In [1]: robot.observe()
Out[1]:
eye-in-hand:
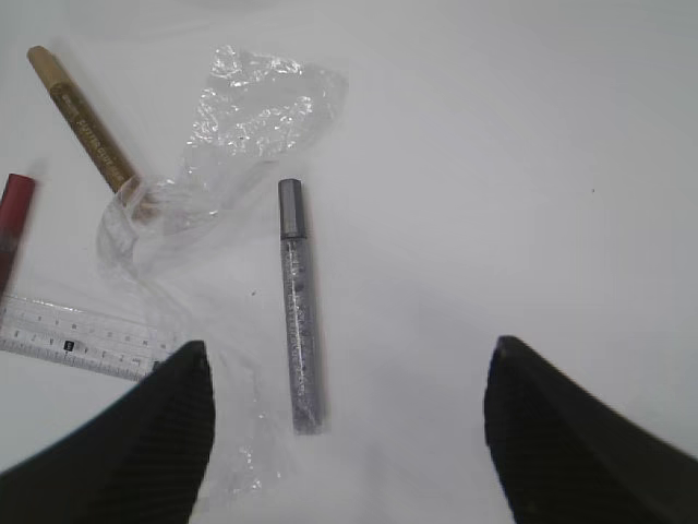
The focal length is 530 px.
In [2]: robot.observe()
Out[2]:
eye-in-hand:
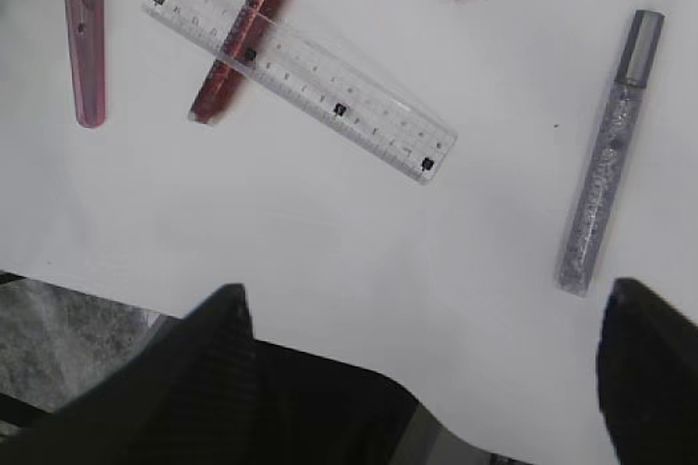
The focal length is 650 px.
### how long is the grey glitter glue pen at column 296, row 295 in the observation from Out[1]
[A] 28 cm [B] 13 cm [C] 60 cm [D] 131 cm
B

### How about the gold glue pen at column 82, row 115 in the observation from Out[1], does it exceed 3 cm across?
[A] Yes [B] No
B

